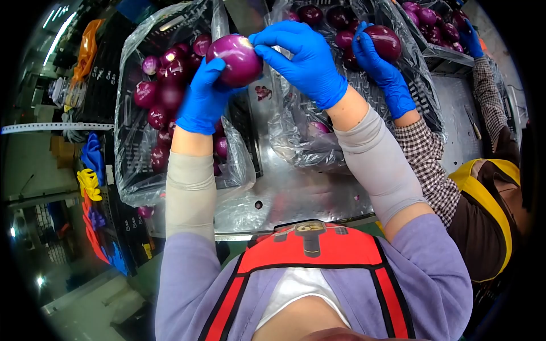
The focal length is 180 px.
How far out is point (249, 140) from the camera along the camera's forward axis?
491mm

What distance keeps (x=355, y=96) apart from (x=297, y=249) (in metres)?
0.24

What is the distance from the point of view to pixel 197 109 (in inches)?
8.82

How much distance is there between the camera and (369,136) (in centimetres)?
21.1

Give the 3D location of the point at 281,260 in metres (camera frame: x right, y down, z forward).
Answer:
(0.022, 0.130, 0.221)

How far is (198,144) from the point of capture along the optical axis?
0.26m

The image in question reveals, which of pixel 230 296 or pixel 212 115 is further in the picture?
pixel 212 115

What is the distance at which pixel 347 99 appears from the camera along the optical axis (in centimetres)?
19.9

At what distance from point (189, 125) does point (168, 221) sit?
178 mm

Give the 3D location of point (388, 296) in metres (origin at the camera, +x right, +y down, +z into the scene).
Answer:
(0.145, 0.153, 0.125)

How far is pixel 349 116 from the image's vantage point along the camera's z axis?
0.21 meters

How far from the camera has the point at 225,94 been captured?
0.26m

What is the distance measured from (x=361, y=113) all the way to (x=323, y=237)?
7.71 inches

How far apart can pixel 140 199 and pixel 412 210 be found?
0.57 metres

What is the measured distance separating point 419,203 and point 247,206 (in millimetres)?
469

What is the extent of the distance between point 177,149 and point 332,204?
460 millimetres

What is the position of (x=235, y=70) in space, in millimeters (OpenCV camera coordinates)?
(-39, -126, 201)

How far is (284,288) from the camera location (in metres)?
0.19

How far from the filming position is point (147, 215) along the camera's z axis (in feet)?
1.87
